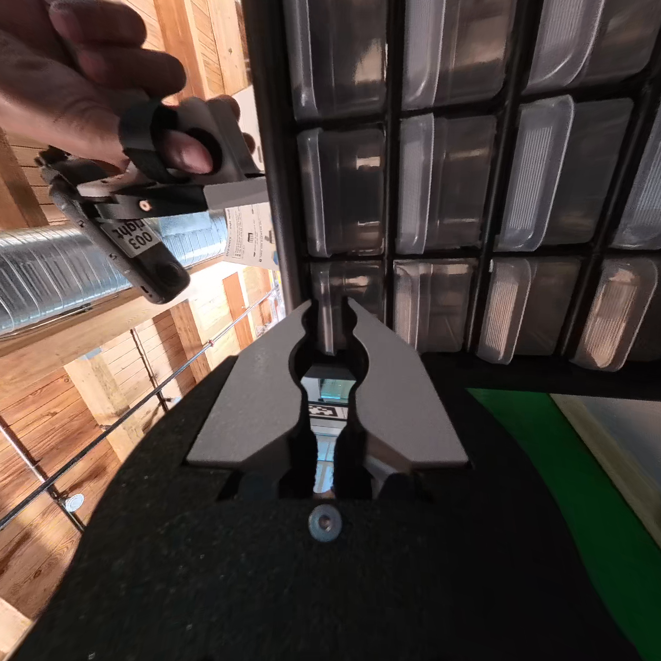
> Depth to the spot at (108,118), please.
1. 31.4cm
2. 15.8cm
2. 15.8cm
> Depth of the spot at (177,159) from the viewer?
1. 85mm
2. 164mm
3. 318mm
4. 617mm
2. 164mm
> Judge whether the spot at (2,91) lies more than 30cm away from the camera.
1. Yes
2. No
2. No
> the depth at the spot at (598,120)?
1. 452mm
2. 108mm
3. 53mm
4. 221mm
2. 108mm
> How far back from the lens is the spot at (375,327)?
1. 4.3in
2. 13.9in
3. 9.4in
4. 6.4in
1. 4.3in
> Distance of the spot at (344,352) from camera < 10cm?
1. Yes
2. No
2. No
